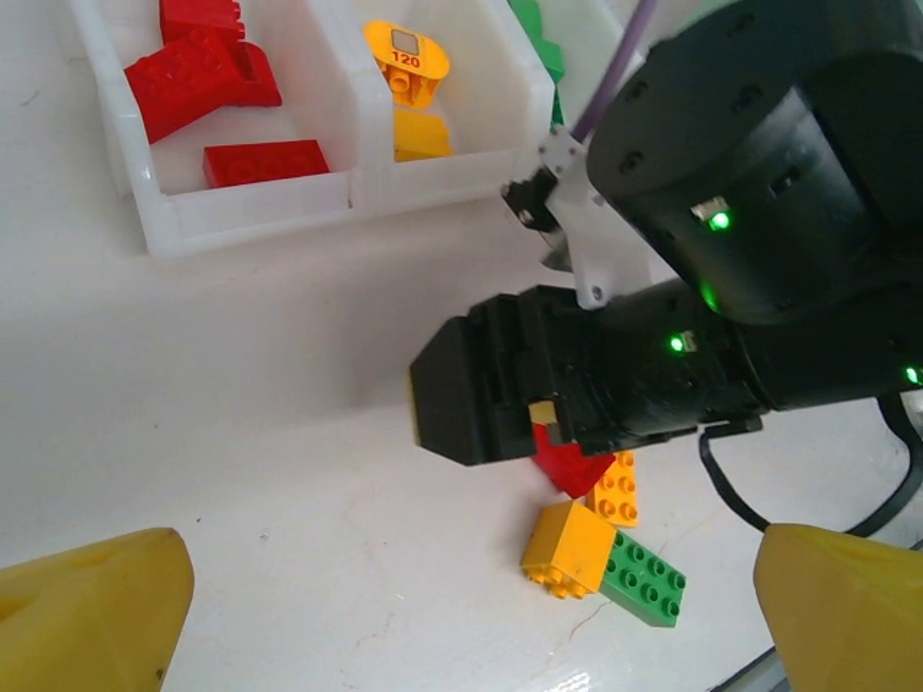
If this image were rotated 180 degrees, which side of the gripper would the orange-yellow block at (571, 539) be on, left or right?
left
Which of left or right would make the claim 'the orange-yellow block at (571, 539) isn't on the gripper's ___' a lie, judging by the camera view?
right
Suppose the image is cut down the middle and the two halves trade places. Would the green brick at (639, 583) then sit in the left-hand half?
yes
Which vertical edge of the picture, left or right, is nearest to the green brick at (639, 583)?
right
